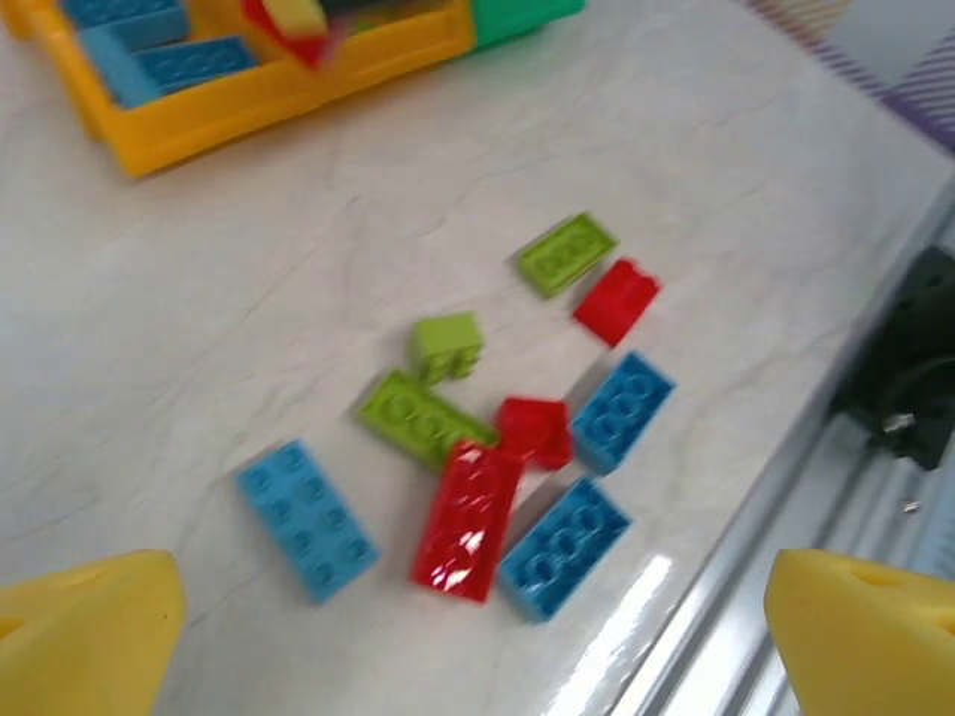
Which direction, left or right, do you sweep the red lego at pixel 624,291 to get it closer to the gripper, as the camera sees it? Left
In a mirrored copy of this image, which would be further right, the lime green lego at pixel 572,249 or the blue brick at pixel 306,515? The blue brick
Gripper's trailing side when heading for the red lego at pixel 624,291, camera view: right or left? Left
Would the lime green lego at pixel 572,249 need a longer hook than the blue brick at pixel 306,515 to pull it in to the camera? Yes
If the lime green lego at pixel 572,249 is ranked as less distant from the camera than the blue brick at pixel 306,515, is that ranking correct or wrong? Wrong
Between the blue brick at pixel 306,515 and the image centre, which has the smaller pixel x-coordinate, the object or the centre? The object
